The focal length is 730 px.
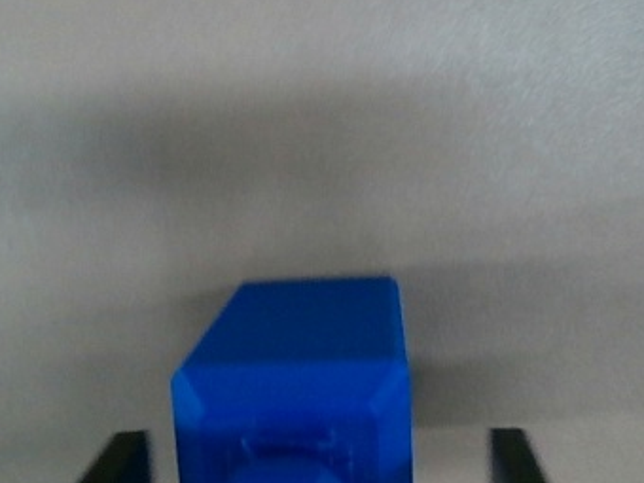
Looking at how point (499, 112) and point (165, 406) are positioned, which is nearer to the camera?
point (499, 112)

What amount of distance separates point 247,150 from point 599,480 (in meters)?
0.14

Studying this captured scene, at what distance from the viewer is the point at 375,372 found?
142mm

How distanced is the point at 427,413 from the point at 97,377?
0.10 meters

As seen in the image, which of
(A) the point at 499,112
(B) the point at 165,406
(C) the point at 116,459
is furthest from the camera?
(B) the point at 165,406

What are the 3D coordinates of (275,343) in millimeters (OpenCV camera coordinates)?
(-10, 22, 159)

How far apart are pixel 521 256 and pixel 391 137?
50 mm

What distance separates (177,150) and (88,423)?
0.09 m

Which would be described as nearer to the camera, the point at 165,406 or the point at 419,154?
the point at 419,154

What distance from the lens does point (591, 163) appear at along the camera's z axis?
197 mm

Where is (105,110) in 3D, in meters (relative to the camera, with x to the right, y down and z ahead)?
(-0.060, -0.037, 0.206)

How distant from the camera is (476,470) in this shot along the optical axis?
0.711 ft

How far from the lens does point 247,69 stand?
20.0 cm

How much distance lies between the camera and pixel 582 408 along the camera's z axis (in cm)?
21.0

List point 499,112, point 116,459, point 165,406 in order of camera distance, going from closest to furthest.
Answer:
point 116,459 < point 499,112 < point 165,406

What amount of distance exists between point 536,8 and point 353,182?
0.227 ft

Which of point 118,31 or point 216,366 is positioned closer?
point 216,366

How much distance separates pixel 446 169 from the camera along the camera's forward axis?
20.1 centimetres

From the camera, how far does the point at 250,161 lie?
205mm

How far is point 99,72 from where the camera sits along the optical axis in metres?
0.20

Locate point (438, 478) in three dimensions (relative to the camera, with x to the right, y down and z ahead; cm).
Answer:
(3.5, 6.9, 21.8)

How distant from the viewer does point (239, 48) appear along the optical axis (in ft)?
0.65

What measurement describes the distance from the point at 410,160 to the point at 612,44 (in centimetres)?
6.4
